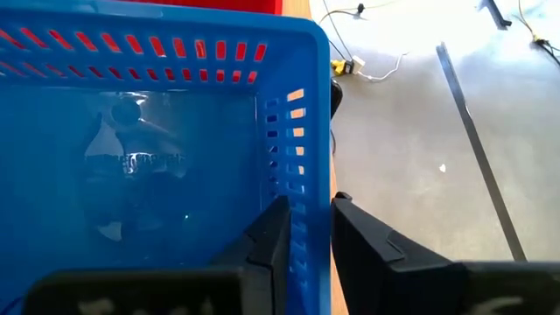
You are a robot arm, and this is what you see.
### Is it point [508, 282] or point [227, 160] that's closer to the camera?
Point [508, 282].

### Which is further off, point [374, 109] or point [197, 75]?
Point [374, 109].

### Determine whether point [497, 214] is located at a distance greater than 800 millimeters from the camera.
Yes.

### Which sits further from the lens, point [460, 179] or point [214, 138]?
Point [460, 179].

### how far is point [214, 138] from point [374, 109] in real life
About 1554 millimeters.

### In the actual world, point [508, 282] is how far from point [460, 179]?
About 1722 millimeters.

